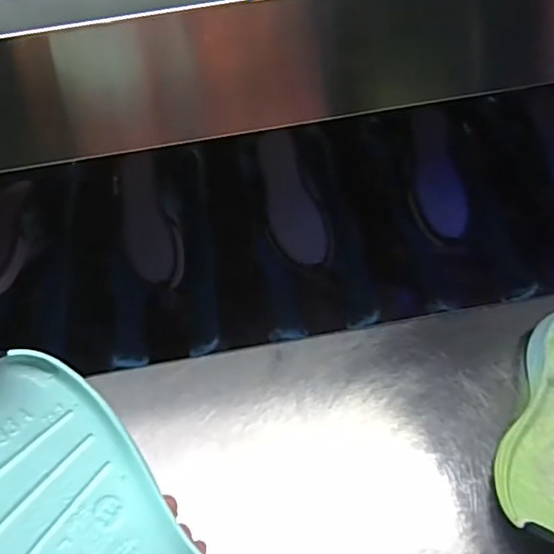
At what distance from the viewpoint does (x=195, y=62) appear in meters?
0.587

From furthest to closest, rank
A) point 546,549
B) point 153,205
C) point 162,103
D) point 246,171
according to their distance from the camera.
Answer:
1. point 246,171
2. point 153,205
3. point 162,103
4. point 546,549

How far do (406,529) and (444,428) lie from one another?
10.1cm

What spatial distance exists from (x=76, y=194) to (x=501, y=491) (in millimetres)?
631

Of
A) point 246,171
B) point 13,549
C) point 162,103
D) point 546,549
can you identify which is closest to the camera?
point 13,549

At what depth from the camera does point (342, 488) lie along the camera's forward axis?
565mm

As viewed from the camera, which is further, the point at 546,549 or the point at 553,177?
the point at 553,177

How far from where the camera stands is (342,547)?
547 mm

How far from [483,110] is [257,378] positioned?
623 mm

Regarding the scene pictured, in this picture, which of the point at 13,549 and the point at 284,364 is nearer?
the point at 13,549

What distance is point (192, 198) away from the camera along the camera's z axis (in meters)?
0.825

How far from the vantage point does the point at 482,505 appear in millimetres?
548

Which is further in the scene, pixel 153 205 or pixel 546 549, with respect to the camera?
pixel 153 205

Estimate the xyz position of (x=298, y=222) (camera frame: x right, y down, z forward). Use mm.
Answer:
(27, -77, 766)

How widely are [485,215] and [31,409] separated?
0.693 m

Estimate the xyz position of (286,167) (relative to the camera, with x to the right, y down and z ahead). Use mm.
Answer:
(12, -153, 771)

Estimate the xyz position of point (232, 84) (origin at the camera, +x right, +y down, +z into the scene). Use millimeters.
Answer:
(-51, -218, 620)

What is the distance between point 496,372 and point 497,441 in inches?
2.86

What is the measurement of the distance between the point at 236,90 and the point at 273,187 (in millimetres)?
176

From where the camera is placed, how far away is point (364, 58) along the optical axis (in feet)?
2.042

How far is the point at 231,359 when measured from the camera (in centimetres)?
63.0

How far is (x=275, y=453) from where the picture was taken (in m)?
0.582

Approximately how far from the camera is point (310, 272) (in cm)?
75.7
